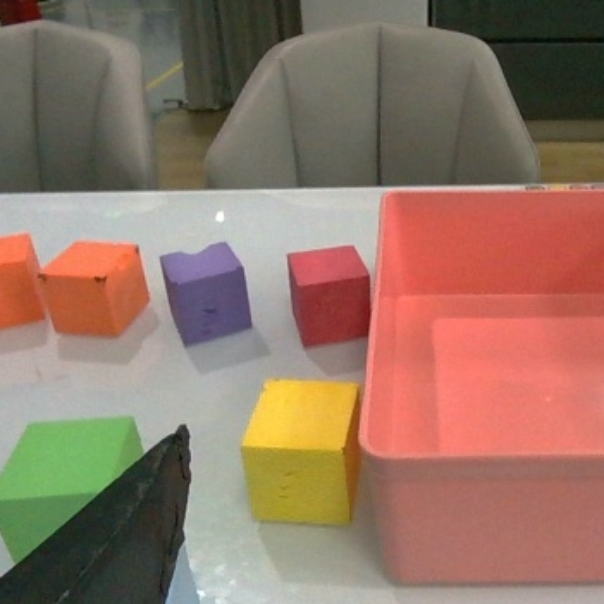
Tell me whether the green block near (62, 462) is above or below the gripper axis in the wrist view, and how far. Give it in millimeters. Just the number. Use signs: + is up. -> -202
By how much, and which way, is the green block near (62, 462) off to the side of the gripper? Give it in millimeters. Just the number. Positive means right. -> -189
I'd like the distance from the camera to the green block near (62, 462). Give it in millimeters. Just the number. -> 377
